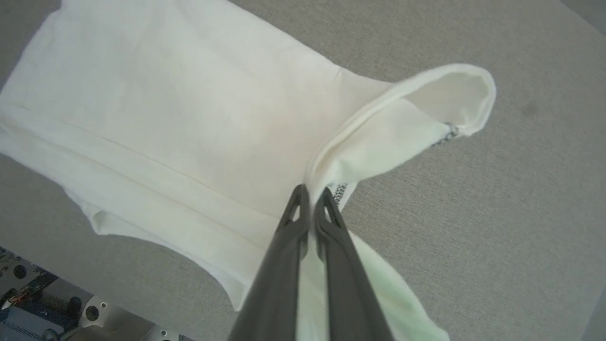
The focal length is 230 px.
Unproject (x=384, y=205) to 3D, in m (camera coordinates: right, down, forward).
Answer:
(0.067, 0.030, 0.192)

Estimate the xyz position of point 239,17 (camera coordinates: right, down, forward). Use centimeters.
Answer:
(-5.1, -12.2, 18.4)

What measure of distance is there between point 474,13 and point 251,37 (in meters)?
0.213

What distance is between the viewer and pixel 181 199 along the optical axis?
7.00 inches

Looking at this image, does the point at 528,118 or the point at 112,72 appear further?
the point at 528,118

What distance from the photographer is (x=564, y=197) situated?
0.215 metres

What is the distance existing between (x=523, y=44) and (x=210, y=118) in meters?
0.305

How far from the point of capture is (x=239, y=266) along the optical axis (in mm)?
175

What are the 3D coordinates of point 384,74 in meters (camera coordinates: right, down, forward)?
(0.070, -0.081, 0.198)

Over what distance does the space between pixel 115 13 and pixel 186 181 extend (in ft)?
0.475

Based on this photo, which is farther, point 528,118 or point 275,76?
point 528,118

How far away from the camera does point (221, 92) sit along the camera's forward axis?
0.177 meters

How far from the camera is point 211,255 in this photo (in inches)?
6.91

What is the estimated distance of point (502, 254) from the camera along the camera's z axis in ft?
0.664

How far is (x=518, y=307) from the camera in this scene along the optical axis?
20.1cm

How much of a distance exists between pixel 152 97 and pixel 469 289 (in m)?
0.307

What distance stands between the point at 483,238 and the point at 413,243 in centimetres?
6.6

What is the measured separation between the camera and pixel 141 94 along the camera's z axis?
17.8 cm

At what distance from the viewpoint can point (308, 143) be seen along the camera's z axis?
0.601ft

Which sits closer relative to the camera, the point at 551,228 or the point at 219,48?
the point at 219,48

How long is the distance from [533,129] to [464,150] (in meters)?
0.082
